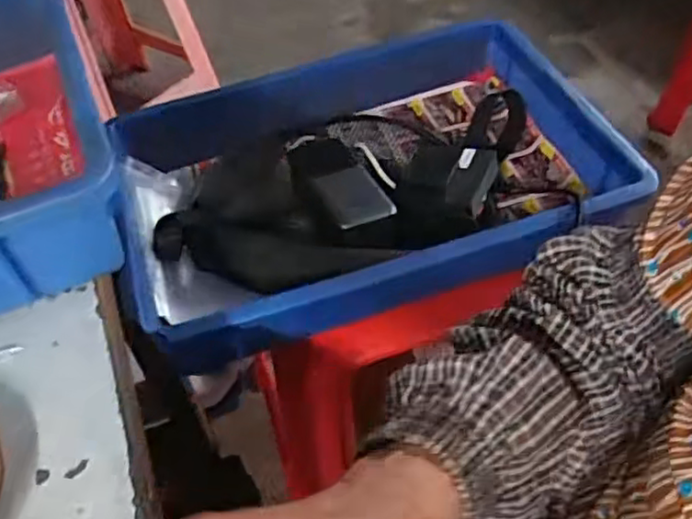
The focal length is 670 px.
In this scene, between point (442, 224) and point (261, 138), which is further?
point (261, 138)

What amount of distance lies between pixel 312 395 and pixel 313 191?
0.196 meters

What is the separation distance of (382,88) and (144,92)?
137.7 cm

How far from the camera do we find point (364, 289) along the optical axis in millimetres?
502

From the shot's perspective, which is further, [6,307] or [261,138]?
[261,138]

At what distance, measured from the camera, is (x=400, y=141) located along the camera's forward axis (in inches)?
27.45

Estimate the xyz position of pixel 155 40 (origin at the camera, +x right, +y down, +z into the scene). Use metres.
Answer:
(-0.486, -0.558, 1.713)

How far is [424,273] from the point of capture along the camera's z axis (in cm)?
51.0

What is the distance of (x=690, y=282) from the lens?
0.909 feet

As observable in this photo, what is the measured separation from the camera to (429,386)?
288 mm

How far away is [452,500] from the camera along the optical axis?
9.47 inches

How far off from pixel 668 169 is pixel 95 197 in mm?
1326

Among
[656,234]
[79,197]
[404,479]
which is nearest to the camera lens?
[404,479]

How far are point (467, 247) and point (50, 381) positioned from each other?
0.305m

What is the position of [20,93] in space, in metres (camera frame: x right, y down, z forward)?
(-0.250, -0.128, 0.515)

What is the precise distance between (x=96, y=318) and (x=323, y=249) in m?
0.209

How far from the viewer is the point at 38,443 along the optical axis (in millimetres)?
319

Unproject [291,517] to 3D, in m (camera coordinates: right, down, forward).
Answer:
(-0.016, 0.077, 0.199)

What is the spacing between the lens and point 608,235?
0.359 meters

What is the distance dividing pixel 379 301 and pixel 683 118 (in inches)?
42.42

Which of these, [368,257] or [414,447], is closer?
[414,447]

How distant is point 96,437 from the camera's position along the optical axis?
0.321 meters

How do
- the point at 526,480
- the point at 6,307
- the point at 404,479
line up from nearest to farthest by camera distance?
the point at 404,479
the point at 526,480
the point at 6,307
